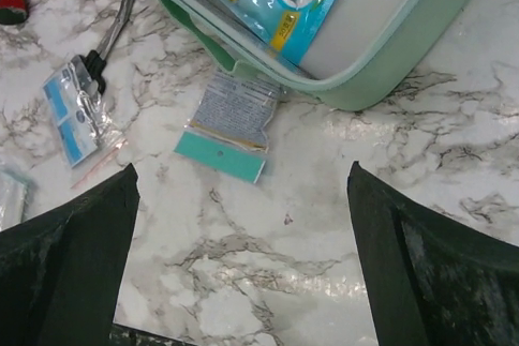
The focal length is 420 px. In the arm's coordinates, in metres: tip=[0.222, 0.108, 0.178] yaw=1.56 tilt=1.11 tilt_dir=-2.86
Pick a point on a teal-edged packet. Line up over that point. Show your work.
Teal-edged packet: pixel (224, 137)
Going straight down, the gripper lands at: (369, 184)
Error right in the image ≈ -0.108 m
Error up in the image ≈ 0.039 m
Image right, in the arm's axes = (cos(yaw), sin(yaw)) = (cos(1.56), sin(1.56)) = (0.011, 1.000)
Image up, in the arm's axes = (-sin(yaw), cos(yaw)) = (-1.000, 0.011)
Move = error right × image right + error up × image up = -0.108 × (0.011, 1.000) + 0.039 × (-1.000, 0.011) = (-0.040, -0.108) m
Goal = tip + move = (0.222, 0.108) + (-0.040, -0.108) = (0.182, 0.000) m
Length of the move = √((-0.040)² + (-0.108)²) = 0.115 m
Already lined up (within 0.02 m)? 0.115 ≥ 0.02, so no
